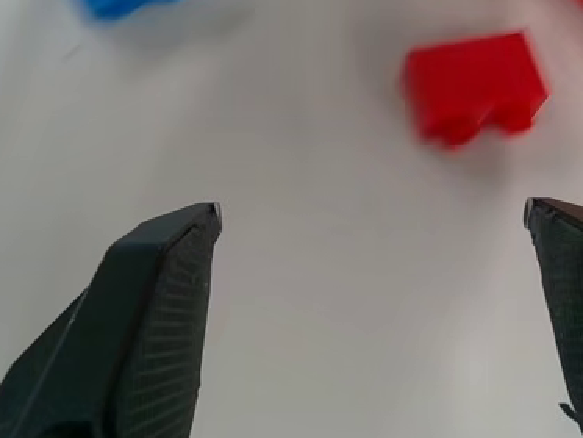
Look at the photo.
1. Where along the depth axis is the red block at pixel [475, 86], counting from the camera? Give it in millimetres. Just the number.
146
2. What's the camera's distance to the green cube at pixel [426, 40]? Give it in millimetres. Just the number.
Not in view.
